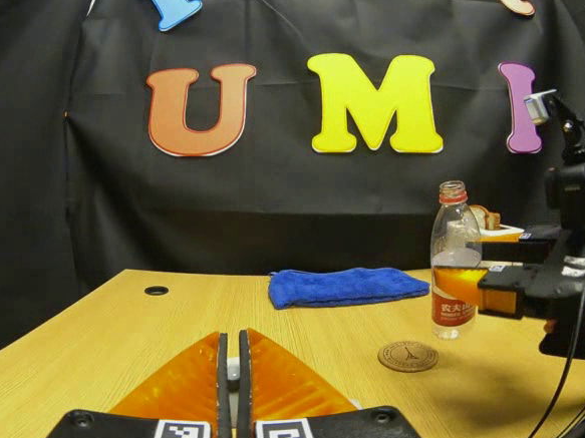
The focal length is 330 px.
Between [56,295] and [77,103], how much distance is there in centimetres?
67.6

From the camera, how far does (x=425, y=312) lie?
57.5cm

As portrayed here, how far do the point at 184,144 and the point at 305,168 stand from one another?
33.3 cm

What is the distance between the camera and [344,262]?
80.9cm

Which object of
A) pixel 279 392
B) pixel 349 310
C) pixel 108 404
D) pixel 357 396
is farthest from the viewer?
pixel 349 310

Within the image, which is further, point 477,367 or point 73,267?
point 73,267

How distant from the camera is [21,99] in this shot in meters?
0.57

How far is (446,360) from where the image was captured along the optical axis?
394 mm

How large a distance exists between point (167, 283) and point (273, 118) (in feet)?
1.78

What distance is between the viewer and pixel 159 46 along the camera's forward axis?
797mm

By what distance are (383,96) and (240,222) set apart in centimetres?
53.4

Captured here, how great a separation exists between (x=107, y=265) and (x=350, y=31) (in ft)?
3.52

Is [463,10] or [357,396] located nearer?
[357,396]

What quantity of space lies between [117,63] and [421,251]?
110.1 cm

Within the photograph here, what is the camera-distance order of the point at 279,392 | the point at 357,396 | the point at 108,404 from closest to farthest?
the point at 279,392 < the point at 108,404 < the point at 357,396

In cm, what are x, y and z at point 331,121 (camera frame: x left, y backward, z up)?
(-10.8, -78.4, 28.2)

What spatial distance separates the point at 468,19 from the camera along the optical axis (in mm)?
706

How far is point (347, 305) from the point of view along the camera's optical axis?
2.061 feet

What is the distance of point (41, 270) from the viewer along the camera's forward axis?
67.2 centimetres

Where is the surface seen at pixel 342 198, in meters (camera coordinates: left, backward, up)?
(-0.126, -0.785, 0.055)

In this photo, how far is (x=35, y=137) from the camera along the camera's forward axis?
2.101 feet

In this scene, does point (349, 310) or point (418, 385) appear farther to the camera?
point (349, 310)

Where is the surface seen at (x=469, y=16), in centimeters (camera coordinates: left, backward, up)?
(-61.9, -70.3, 70.8)
